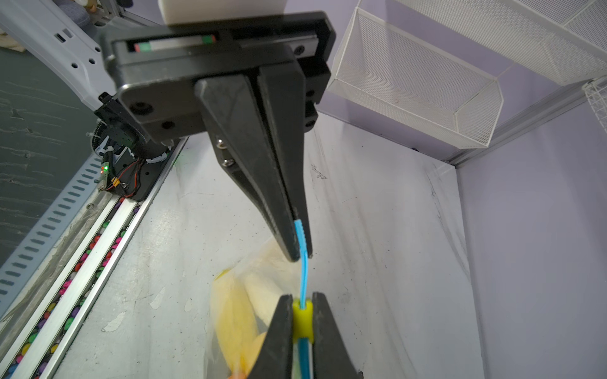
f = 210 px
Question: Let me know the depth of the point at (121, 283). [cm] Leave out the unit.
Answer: 32.8

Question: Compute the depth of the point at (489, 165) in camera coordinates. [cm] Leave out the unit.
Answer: 58.0

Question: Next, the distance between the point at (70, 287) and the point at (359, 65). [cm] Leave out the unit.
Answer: 62.9

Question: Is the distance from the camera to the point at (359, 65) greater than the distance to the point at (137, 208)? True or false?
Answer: true

